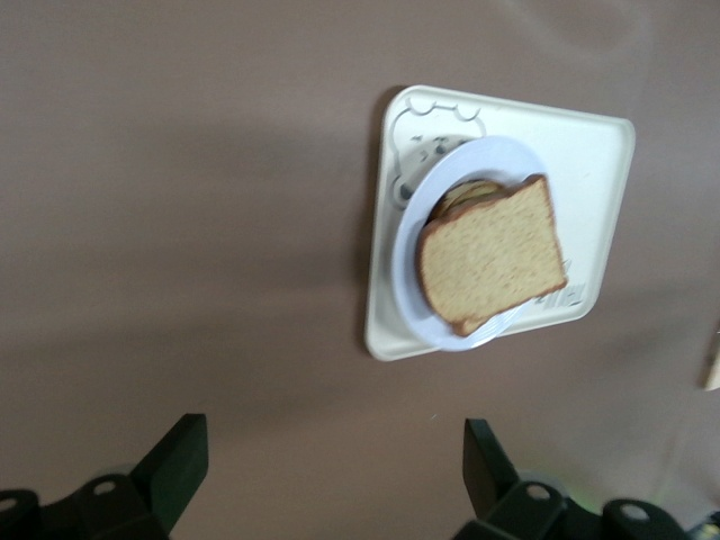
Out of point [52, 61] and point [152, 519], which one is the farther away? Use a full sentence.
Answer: Between point [52, 61] and point [152, 519], the more distant from the lens is point [52, 61].
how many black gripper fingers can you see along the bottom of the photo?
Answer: there are two gripper fingers.
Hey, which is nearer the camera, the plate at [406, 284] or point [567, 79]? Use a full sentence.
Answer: In the comparison between the plate at [406, 284] and point [567, 79], the closer to the camera is the plate at [406, 284].
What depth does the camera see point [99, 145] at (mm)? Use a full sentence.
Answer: The camera depth at point [99, 145] is 286 mm.
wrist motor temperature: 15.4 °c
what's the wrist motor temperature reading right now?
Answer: 15.4 °c
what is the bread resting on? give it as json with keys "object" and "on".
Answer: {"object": "bread", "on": "round plate"}
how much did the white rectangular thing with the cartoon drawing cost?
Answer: can't tell from a photo
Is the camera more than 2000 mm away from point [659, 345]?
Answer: no
